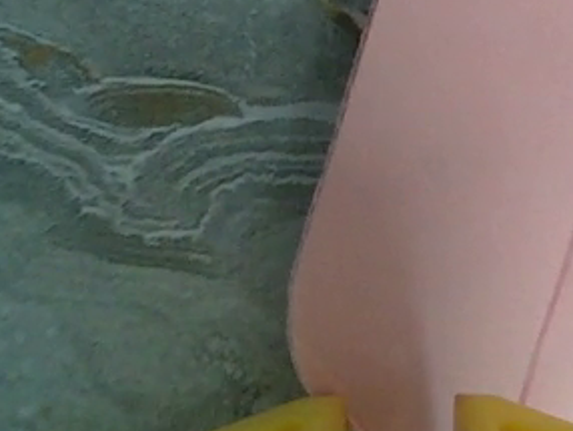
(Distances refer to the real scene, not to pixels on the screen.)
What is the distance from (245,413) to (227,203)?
0.026 meters

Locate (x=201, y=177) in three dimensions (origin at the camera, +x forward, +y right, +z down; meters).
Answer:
(0.091, -0.009, -0.004)

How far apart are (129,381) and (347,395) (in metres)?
0.026

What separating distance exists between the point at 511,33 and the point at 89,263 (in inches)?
2.21

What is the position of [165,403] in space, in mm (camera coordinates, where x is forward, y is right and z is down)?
(97, -14, 22)

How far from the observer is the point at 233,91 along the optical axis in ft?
0.294

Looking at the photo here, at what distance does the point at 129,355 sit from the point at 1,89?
3.3 cm

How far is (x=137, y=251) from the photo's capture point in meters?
0.092

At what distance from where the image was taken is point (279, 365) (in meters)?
0.099

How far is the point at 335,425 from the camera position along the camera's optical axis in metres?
0.084

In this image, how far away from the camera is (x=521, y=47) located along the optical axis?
3.66 inches

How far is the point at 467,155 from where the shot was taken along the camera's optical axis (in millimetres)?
95

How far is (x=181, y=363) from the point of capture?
96 mm

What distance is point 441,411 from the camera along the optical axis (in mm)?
102

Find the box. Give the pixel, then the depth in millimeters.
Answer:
(537, 125), 96 millimeters
